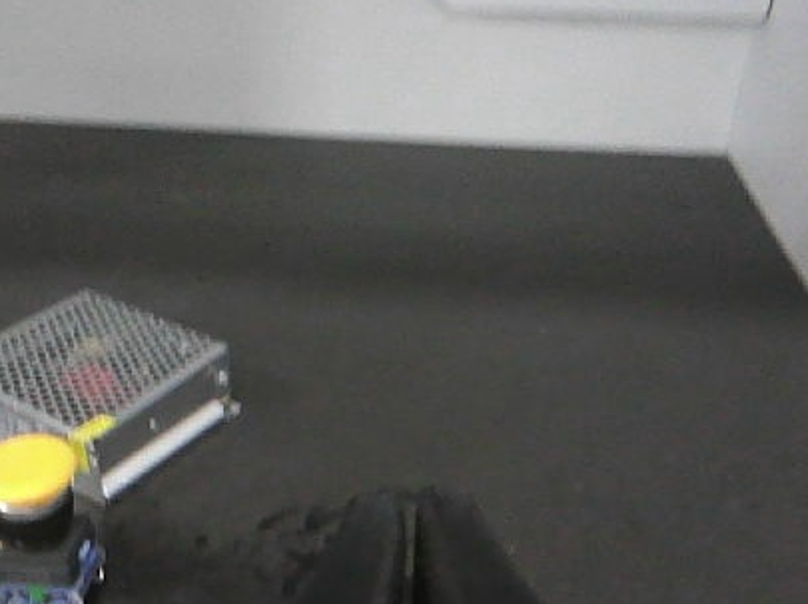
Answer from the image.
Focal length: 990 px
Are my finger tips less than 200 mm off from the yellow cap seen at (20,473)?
No.
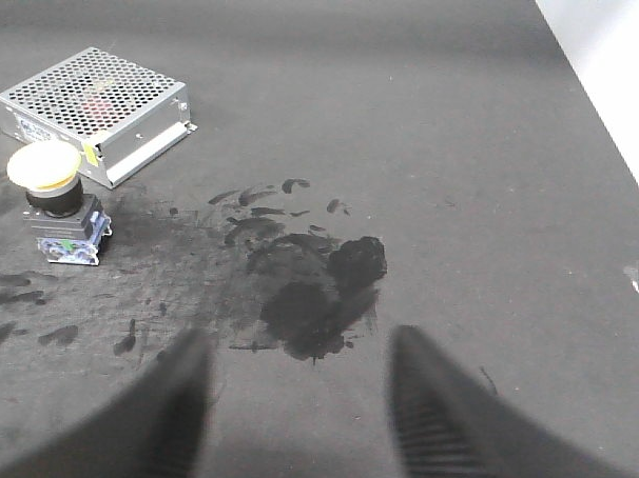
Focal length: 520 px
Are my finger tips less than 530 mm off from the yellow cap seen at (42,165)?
Yes.
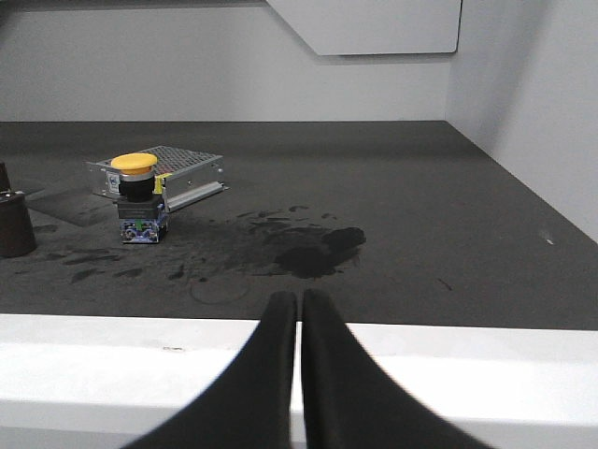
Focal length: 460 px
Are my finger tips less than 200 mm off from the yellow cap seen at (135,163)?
No.
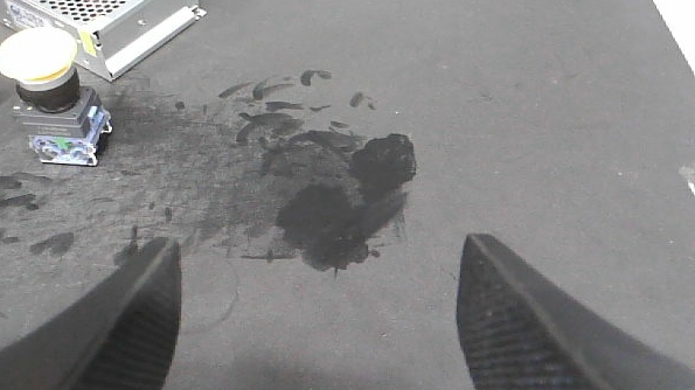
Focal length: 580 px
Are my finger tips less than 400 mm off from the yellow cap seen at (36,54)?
Yes.
